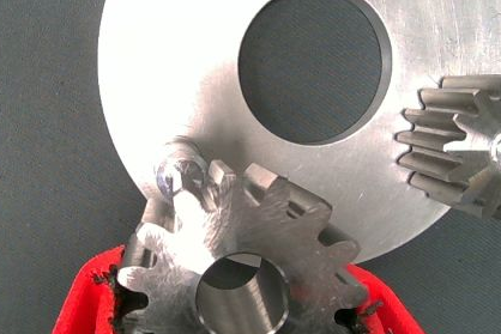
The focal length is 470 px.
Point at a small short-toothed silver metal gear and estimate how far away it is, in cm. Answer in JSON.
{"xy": [482, 140], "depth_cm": 13.1}
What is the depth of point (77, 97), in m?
0.153
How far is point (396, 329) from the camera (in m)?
0.073
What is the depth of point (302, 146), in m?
0.156
